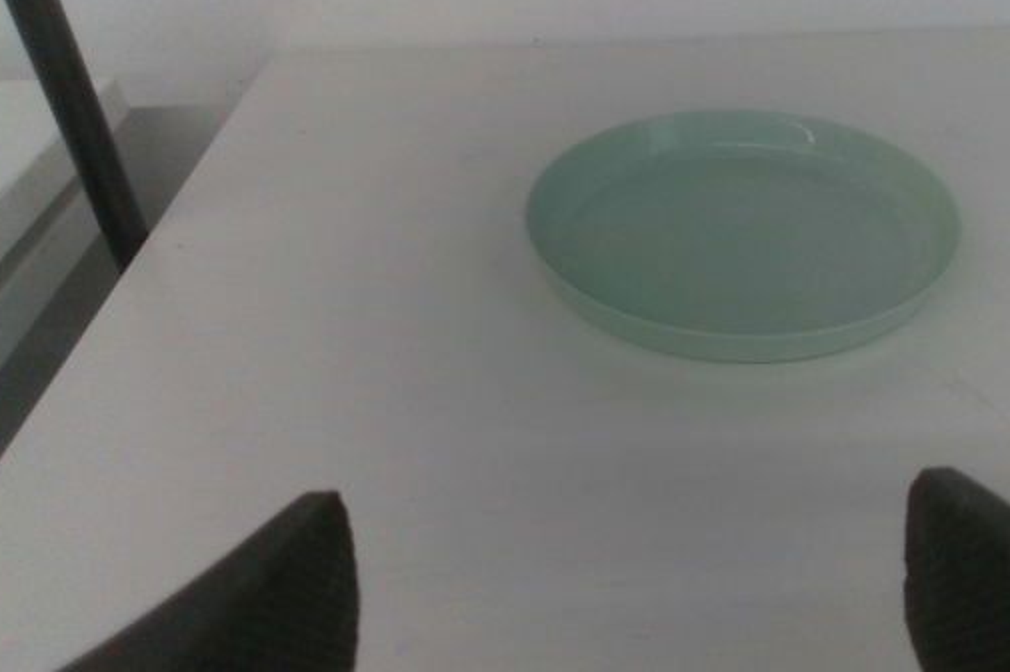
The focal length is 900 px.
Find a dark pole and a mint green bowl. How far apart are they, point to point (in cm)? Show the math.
Dark pole: at (97, 175), depth ≈ 40.0 cm
Mint green bowl: at (745, 233), depth ≈ 41.2 cm
Gap in the image plane ≈ 28.8 cm
Depth gap = 41.2 - 40.0 = 1.2 cm
Distance = √(gap in the image plane² + depth gap²) = √(28.8² + 1.2²) = 28.8 cm
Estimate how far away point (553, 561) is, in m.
0.274
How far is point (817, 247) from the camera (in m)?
0.402
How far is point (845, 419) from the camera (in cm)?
32.0
